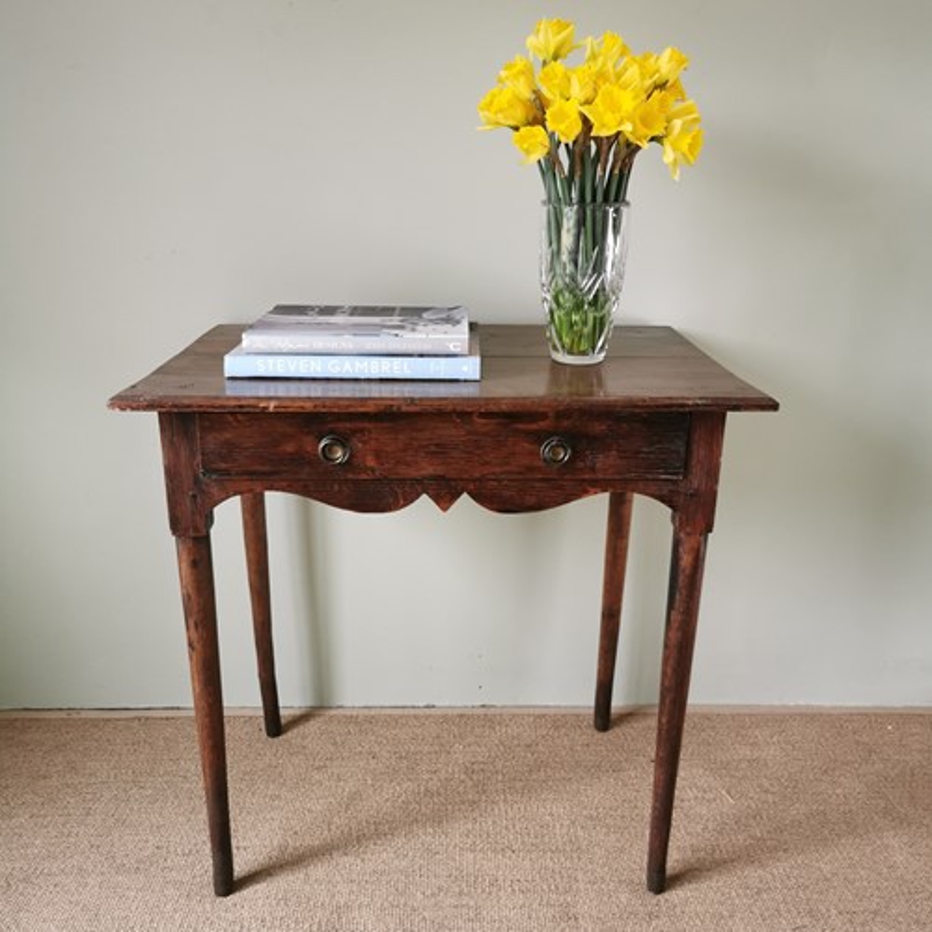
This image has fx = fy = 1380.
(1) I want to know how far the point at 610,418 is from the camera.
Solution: 1.70 meters
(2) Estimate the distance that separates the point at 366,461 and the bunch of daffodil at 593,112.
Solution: 0.51 meters
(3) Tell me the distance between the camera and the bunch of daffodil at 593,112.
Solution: 1.66 meters
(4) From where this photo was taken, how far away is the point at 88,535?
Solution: 2.22 meters
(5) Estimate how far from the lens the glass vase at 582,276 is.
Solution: 1.79 meters
